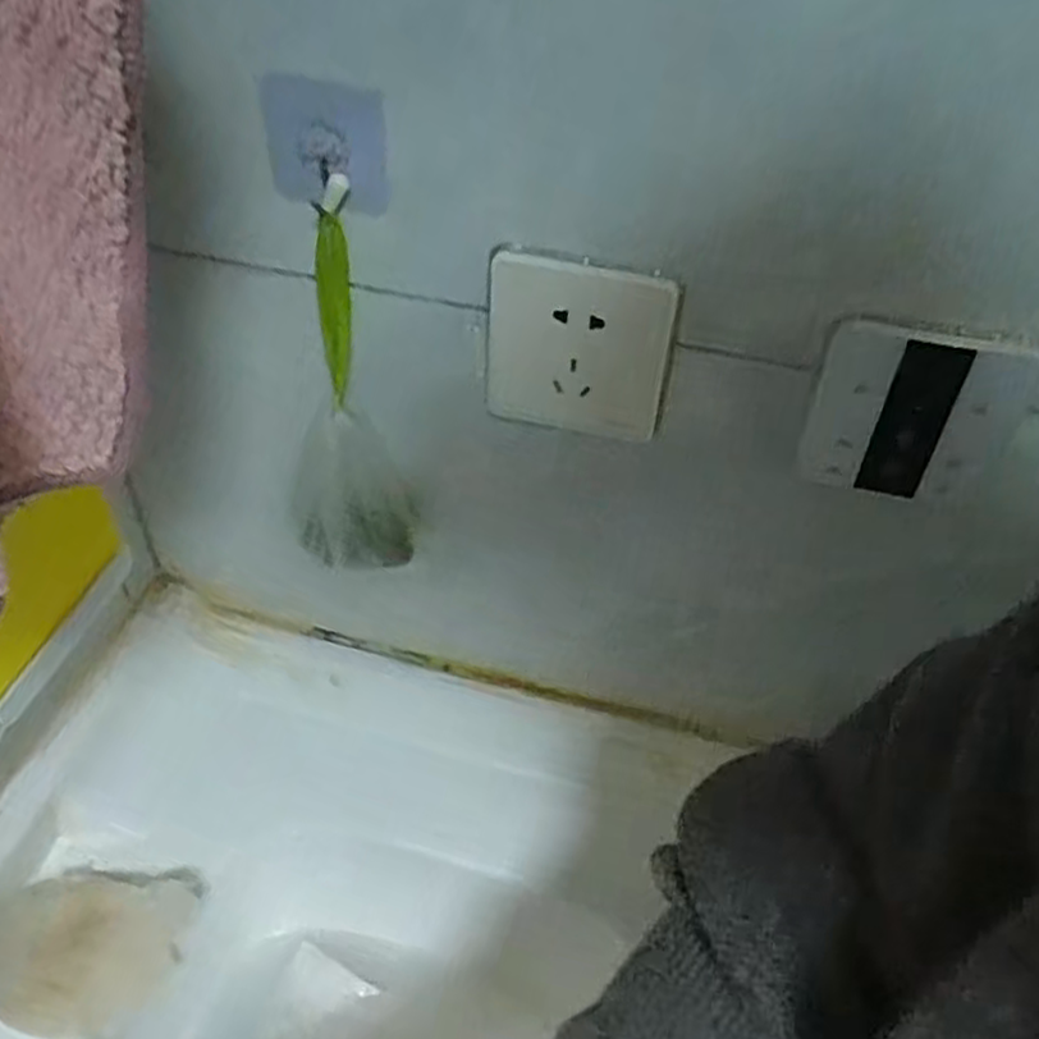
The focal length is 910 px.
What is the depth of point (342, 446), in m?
0.490
